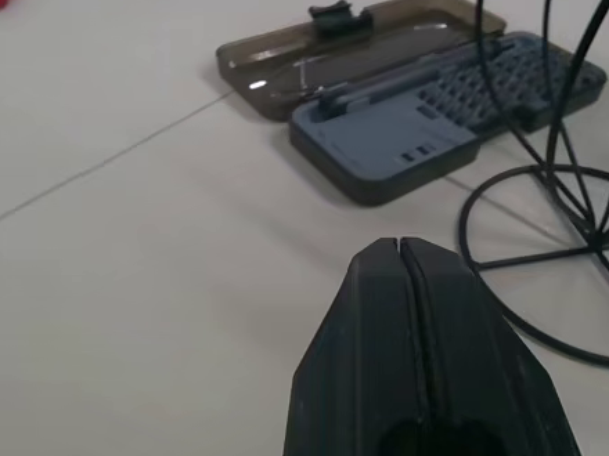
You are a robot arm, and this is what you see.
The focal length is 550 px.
In this picture, how far from the camera is the spot at column 487, row 50? Roughly is fine. 34 cm
Which of the spot at column 429, row 254 or the spot at column 408, row 386 is the shorter distance from the camera? The spot at column 408, row 386
what depth is the spot at column 510, row 147 at
Roughly is fine. 30 cm
From this vantage point, how far off is the spot at column 83, row 228? Roughly is fine. 26 cm
Please compute the straight-line distance between the spot at column 510, row 147 and the spot at column 226, row 151. Roughly is fine. 16 cm
